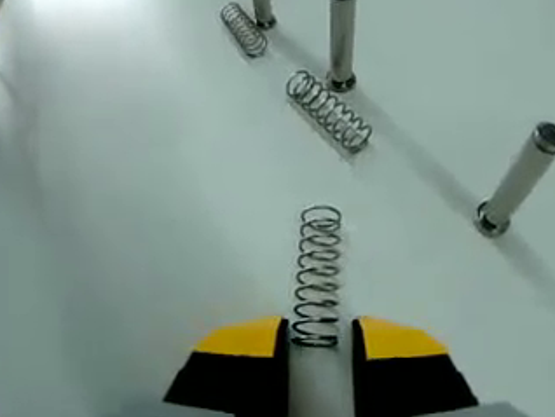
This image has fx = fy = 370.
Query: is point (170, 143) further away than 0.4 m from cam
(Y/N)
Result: N
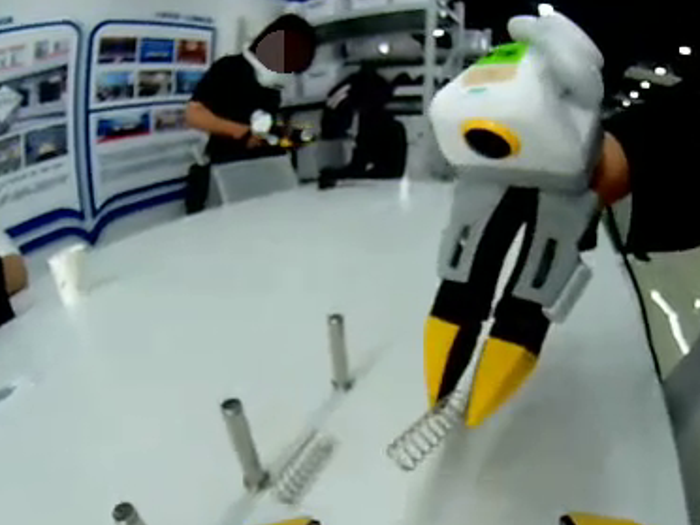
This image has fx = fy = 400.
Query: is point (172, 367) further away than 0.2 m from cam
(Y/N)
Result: Y
